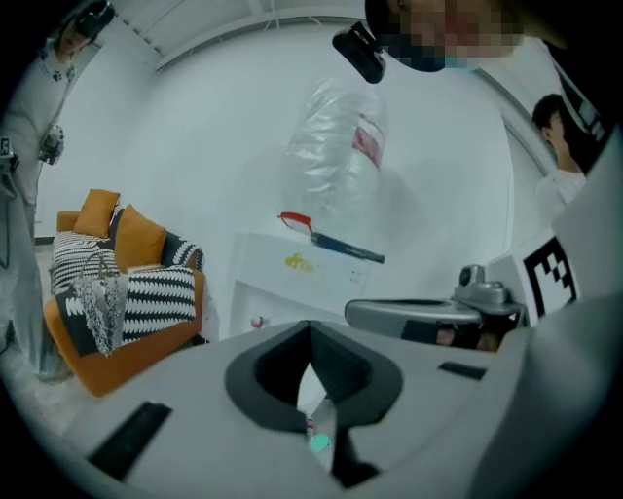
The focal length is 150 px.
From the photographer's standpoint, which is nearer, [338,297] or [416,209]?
[338,297]

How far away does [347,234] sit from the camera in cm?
33.3

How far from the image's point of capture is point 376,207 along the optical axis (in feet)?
1.75

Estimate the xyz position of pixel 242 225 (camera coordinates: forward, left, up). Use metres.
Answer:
(0.610, 0.301, 0.107)

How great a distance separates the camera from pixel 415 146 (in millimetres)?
494

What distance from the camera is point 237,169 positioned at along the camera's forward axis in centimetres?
59.8

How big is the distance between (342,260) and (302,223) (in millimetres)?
116

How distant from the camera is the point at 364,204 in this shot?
33.5 cm

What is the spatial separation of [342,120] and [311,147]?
9.5 centimetres

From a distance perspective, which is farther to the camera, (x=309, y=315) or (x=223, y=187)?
(x=223, y=187)

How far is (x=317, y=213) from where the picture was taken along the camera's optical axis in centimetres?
29.2

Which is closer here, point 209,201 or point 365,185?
point 365,185

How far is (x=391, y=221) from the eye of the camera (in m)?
0.53

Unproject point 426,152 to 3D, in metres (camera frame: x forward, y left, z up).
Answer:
(0.488, -0.523, 0.441)

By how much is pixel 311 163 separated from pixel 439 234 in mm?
601

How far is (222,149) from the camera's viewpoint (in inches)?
23.73

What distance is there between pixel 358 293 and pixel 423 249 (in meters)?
0.47

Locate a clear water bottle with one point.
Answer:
(336,156)
